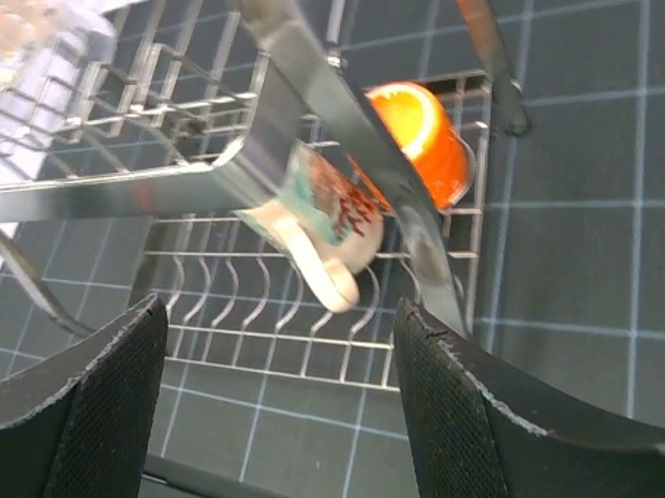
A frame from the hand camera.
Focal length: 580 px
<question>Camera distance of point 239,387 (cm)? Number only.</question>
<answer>58.8</answer>
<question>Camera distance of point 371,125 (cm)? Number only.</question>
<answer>22.7</answer>
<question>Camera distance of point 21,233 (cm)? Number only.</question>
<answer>86.9</answer>
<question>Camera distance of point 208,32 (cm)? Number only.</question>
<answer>84.2</answer>
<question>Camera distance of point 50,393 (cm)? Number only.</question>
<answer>8.1</answer>
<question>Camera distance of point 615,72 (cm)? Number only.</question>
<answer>53.5</answer>
